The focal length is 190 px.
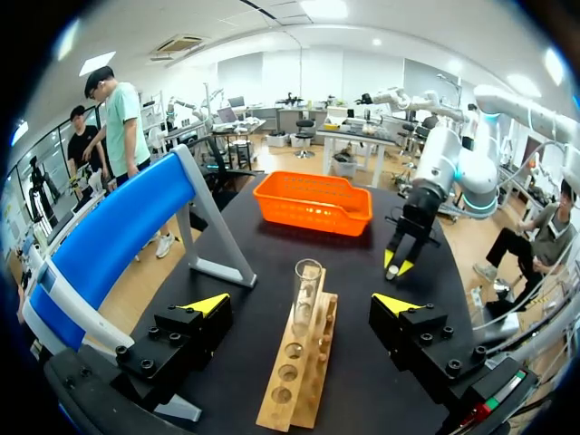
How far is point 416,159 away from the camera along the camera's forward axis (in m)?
3.490

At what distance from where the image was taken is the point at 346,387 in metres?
0.210

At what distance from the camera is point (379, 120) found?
3053 mm

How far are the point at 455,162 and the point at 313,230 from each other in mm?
398

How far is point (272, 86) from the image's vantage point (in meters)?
4.182

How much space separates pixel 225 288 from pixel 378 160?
5.657 feet

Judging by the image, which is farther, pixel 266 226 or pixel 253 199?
pixel 253 199

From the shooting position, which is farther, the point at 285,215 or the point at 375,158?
the point at 375,158

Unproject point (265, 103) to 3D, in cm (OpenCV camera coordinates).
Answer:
(-92.3, -343.0, 451.6)

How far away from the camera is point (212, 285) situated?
355 millimetres

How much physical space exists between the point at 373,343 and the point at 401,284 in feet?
0.488

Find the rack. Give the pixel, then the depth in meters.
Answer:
(299, 385), 0.159 meters

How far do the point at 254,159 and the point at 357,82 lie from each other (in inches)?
130.99

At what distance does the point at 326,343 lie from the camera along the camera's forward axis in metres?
0.259

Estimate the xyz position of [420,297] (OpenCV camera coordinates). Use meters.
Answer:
(0.255, 0.148, 0.325)

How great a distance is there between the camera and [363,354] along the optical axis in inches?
9.90

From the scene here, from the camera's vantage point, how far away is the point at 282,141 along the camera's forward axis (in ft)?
11.335

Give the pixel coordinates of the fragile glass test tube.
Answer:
[307, 280]

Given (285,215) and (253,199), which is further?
(253,199)
